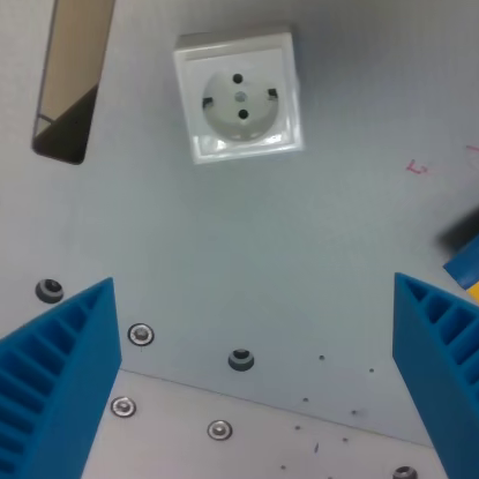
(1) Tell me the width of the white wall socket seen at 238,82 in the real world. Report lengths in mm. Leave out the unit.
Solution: 60
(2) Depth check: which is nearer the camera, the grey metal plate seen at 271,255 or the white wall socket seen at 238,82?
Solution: white wall socket
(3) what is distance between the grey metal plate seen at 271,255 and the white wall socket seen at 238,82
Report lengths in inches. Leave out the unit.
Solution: 4.8
